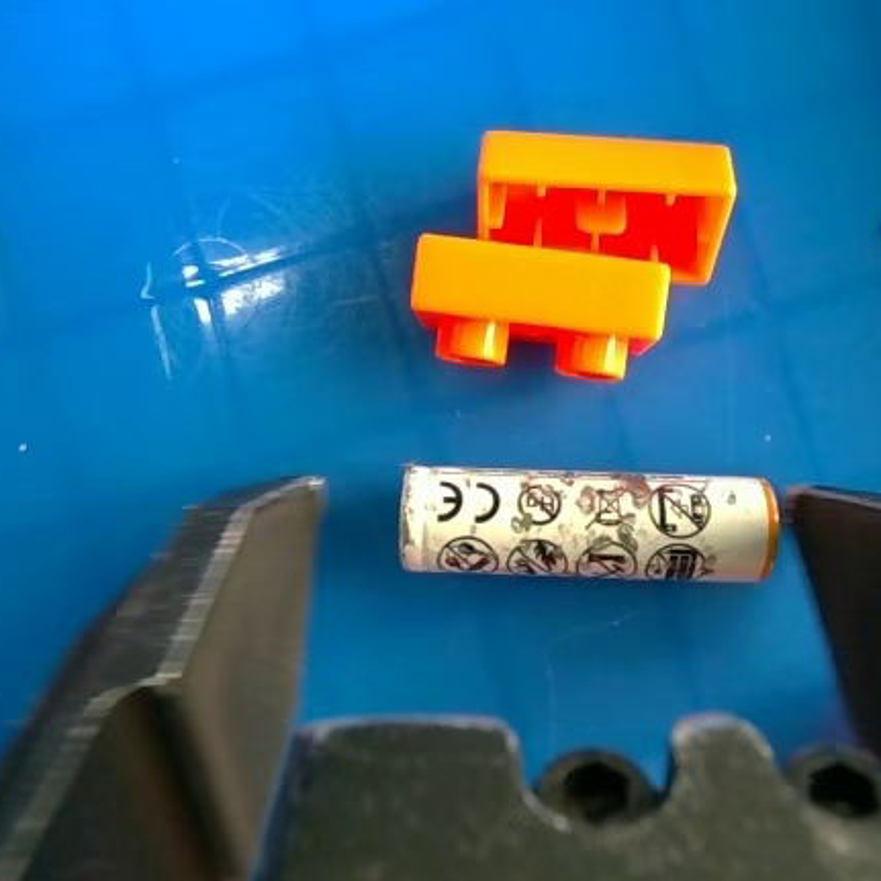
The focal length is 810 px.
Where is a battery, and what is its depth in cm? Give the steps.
Location: (587, 528)
Opposite edges: (399, 517), (777, 531)
Size in the image = √((777 - 399)² + (531 - 517)²) = 378 px
Physical size ≈ 4.7 cm
Depth = focal length × physical size / size in the image = 810 × 4.7 / 378 = 10.1 cm
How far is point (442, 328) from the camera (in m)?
0.10
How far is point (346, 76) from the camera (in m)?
0.12
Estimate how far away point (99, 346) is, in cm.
11.5
